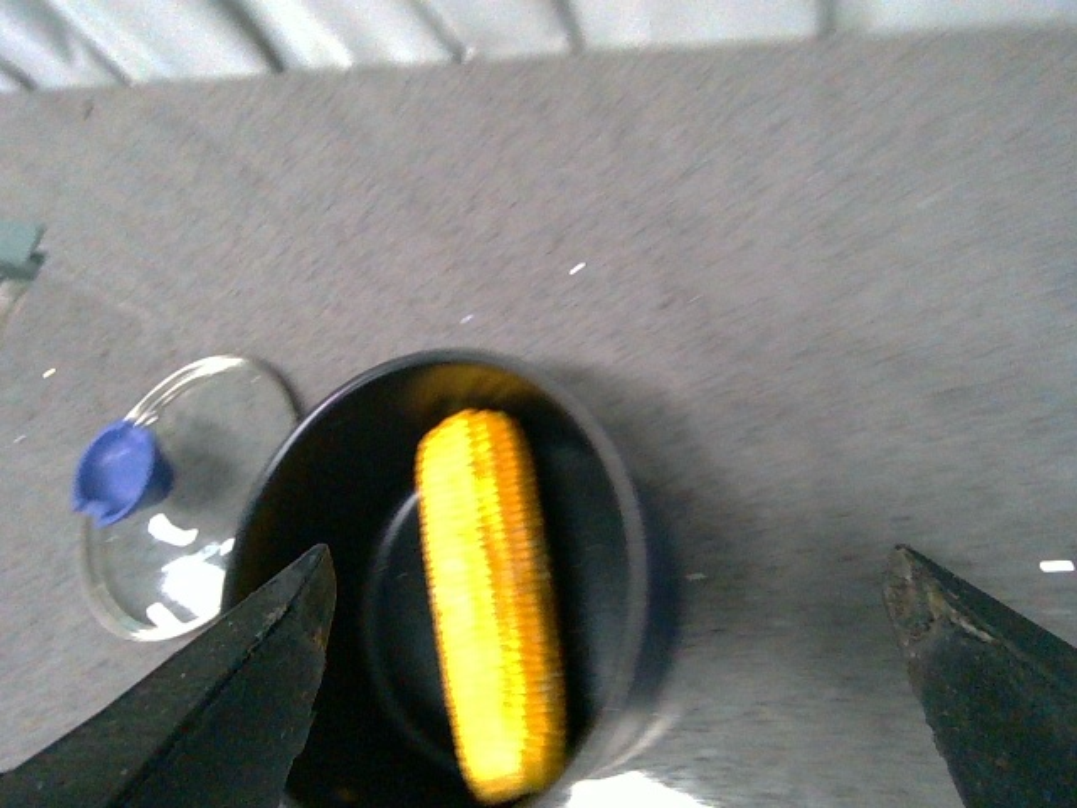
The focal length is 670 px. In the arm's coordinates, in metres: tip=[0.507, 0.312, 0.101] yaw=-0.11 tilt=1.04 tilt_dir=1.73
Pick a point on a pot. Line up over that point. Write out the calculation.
Pot: pixel (638, 558)
Where the gripper would land: (757, 673)
Gap right in the picture ~ -0.021 m
Gap up in the picture ~ 0.027 m
Picture right, in the arm's axes = (cos(yaw), sin(yaw)) = (cos(-0.11), sin(-0.11)) = (0.994, -0.110)
Picture up, in the arm's axes = (-sin(yaw), cos(yaw)) = (0.110, 0.994)
Move = gap right * picture right + gap up * picture up = -0.021 * (0.994, -0.110) + 0.027 * (0.110, 0.994) = (-0.018, 0.029) m
Target = tip + move = (0.507, 0.312) + (-0.018, 0.029) = (0.489, 0.341) m
Distance to move = sqrt((-0.018)**2 + 0.029**2) = 0.034 m
Already lined up (within 0.02 m)? 0.034 >= 0.02, so no
